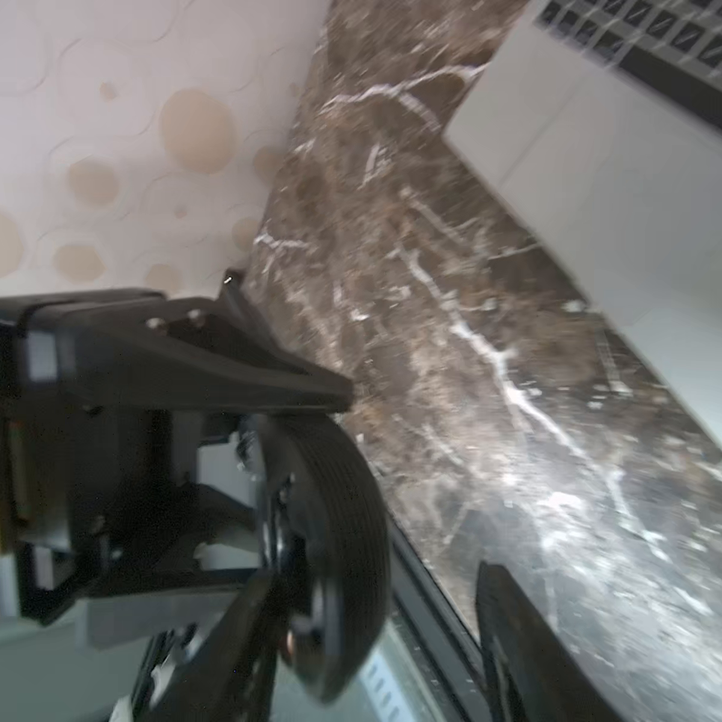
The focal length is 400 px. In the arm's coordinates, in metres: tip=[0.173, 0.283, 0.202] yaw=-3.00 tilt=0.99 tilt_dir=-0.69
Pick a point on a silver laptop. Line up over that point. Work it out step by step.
Silver laptop: pixel (721, 148)
Spot straight below the gripper: (383, 589)
Offset right in the picture ≈ 0.063 m
Offset up in the picture ≈ 0.170 m
Picture right, in the arm's axes = (cos(yaw), sin(yaw)) = (cos(-3.00), sin(-3.00)) = (-0.990, -0.141)
Picture up, in the arm's axes = (-sin(yaw), cos(yaw)) = (0.141, -0.990)
Move = offset right * picture right + offset up * picture up = 0.063 * (-0.990, -0.141) + 0.170 * (0.141, -0.990) = (-0.038, -0.177) m
New position = tip + move = (0.173, 0.283) + (-0.038, -0.177) = (0.135, 0.106) m
Distance to move = sqrt((-0.038)^2 + (-0.177)^2) = 0.181 m
Already lined up (within 0.02 m)? 0.181 >= 0.02, so no
